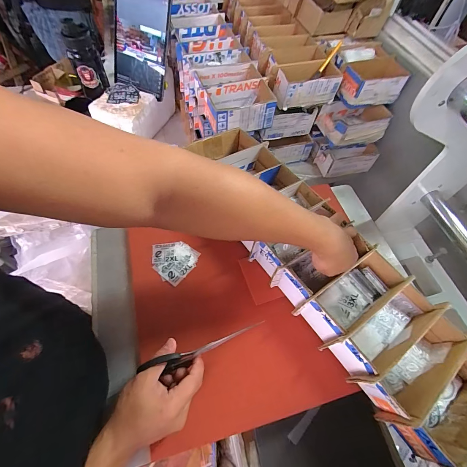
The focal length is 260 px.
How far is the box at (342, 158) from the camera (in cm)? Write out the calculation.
Edges: (313, 163), (378, 156)
Physical size ≈ 19.9 cm
Size in pixels = sqrt((378 - 313)^2 + (163 - 156)^2) = 65 px
Depth = focal length * physical size / size in pixels = 260 * 19.9 / 65 = 79.6 cm
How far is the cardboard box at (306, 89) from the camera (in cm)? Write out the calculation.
Edges: (272, 89), (342, 79)
Physical size ≈ 18.8 cm
Size in pixels = sqrt((342 - 272)^2 + (89 - 79)^2) = 71 px
Depth = focal length * physical size / size in pixels = 260 * 18.8 / 71 = 68.8 cm
